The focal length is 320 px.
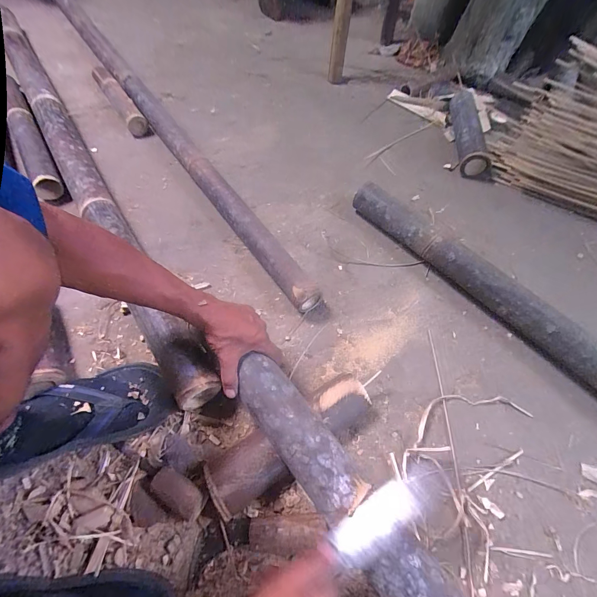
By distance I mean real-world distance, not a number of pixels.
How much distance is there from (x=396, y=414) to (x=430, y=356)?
0.472ft

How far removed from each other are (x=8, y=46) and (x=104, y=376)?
113.4 centimetres

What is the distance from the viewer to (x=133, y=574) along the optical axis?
0.426 metres

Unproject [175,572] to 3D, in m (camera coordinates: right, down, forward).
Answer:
(-0.169, 0.377, 0.435)

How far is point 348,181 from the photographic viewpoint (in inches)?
38.49

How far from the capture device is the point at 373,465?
20.60 inches

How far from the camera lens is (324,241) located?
0.765 metres

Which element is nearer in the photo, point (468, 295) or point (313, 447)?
point (313, 447)

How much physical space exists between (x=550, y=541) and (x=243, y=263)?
2.395ft

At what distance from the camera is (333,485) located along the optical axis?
0.408 m

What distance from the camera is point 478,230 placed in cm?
83.8

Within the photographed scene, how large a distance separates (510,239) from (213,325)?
78.0 centimetres

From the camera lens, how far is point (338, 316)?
67.3cm

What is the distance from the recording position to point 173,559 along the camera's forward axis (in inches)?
17.42

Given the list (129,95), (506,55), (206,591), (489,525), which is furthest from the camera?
(506,55)

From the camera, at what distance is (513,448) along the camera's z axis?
1.823ft

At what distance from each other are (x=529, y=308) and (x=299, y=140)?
0.862 metres

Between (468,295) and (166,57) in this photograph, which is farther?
(166,57)

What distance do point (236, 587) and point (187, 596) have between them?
0.213 feet

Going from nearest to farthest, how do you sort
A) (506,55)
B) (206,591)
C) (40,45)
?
1. (206,591)
2. (40,45)
3. (506,55)

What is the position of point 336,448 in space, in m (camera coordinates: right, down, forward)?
(0.053, 0.209, 0.441)

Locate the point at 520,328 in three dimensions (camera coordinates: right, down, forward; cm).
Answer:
(44.8, 6.0, 63.9)
